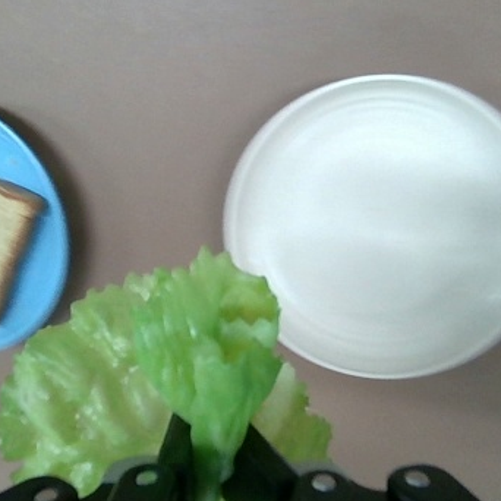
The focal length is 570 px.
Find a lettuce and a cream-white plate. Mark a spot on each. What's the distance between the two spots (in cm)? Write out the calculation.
Lettuce: pixel (180, 339), depth ≈ 15.1 cm
Cream-white plate: pixel (388, 205), depth ≈ 37.4 cm
Gap across the image ≈ 11.6 cm
Depth gap = 37.4 - 15.1 = 22.3 cm
Distance = √(gap across the image² + depth gap²) = √(11.6² + 22.3²) = 25.1 cm
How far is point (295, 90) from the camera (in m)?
0.371
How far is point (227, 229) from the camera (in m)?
0.385
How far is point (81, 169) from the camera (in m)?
0.414
